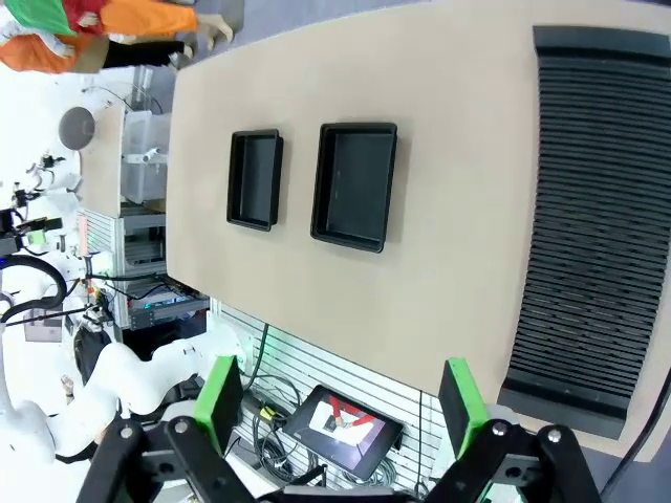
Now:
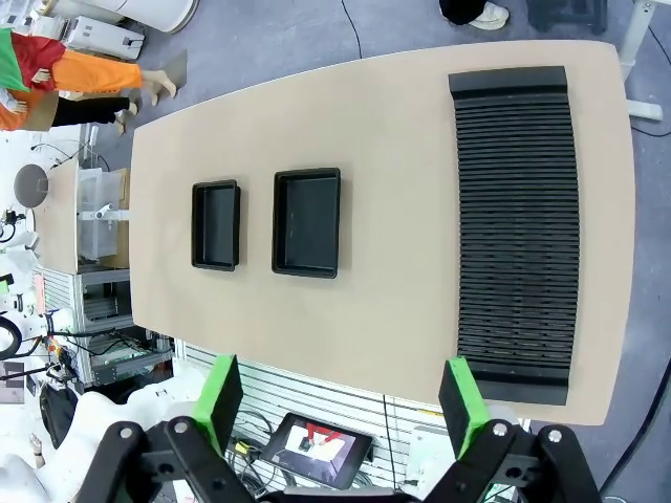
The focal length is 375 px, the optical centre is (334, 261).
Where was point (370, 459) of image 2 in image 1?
[398, 447]
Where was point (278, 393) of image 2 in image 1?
[310, 362]
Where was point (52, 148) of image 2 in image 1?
[105, 90]
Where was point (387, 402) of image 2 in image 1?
[424, 392]
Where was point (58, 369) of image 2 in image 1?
[96, 310]
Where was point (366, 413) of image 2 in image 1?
[400, 399]
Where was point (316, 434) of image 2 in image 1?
[343, 413]
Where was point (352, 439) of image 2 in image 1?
[382, 424]
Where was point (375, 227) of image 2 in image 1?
[433, 199]
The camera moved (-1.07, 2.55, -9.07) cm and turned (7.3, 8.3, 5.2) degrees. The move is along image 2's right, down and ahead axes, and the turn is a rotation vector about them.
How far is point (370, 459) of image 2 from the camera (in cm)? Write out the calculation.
Same point in image 1: (398, 447)
Lens distortion: too large to triangulate
Estimated depth ≈ 81.3 cm
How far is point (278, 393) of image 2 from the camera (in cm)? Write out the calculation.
Same point in image 1: (310, 362)
Lens distortion: too large to triangulate
Estimated depth ≈ 94.1 cm
